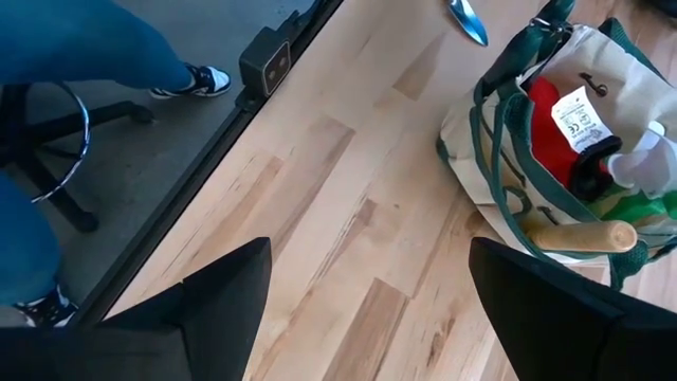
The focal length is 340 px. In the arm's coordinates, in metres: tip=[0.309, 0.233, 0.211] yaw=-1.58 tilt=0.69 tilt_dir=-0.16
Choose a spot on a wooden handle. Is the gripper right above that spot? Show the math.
Wooden handle: at (581, 237)
Spot straight below the gripper: (326, 285)
Gap right in the image ~ 0.146 m
Gap up in the image ~ 0.023 m
Image right, in the arm's axes = (cos(yaw), sin(yaw)) = (cos(-1.58), sin(-1.58)) = (-0.009, -1.000)
Image up, in the arm's axes = (-sin(yaw), cos(yaw)) = (1.000, -0.009)
Move = gap right * image right + gap up * image up = 0.146 * (-0.009, -1.000) + 0.023 * (1.000, -0.009) = (0.022, -0.146) m
Target = tip + move = (0.309, 0.233) + (0.022, -0.146) = (0.331, 0.087) m
Distance to move = sqrt(0.022**2 + (-0.146)**2) = 0.148 m
Lined up (within 0.02 m)? 0.148 >= 0.02, so no
